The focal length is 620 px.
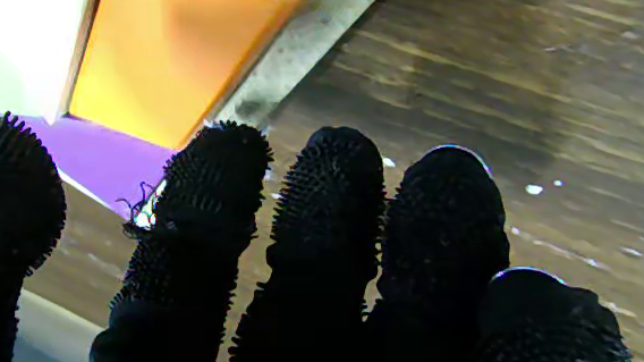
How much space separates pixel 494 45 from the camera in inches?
4.52

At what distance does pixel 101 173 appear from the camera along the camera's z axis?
0.190 m

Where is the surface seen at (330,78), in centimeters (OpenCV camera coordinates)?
(0.1, -2.2, 13.5)

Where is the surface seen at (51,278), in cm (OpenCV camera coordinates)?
(-16.6, 6.0, 36.3)

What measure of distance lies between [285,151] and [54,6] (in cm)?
6.8

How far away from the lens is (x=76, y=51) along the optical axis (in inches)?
5.54

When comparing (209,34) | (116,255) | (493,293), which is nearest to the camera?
(493,293)

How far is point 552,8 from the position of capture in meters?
0.105

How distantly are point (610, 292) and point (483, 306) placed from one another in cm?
8.3

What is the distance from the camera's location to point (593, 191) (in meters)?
0.137

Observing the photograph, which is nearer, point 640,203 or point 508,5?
point 508,5

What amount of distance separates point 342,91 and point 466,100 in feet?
0.085

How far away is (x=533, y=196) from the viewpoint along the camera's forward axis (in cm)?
14.5

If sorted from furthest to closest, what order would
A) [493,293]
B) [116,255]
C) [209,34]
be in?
[116,255]
[209,34]
[493,293]

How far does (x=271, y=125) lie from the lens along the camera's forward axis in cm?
15.7

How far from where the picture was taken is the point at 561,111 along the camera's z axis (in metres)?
0.122

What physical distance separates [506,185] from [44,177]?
101mm

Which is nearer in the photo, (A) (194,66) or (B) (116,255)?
(A) (194,66)

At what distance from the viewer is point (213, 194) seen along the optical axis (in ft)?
0.368

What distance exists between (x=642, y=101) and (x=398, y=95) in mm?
43

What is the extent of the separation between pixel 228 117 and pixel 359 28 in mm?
43

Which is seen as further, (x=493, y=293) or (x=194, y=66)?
(x=194, y=66)

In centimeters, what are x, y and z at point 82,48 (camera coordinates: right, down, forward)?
(-5.7, -3.1, 13.9)
